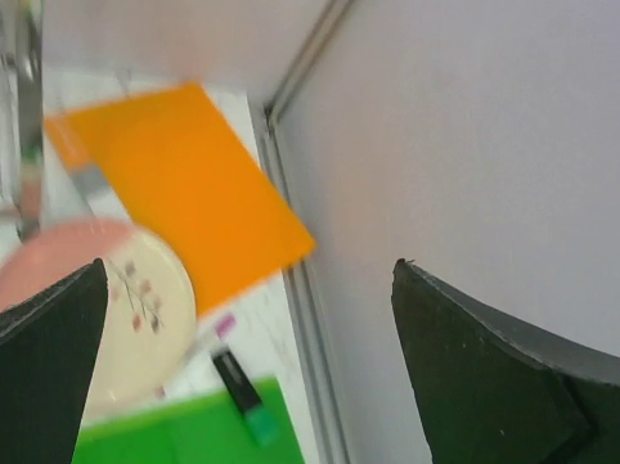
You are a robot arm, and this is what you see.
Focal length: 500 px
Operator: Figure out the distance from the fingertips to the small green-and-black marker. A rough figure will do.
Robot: About 42 cm.
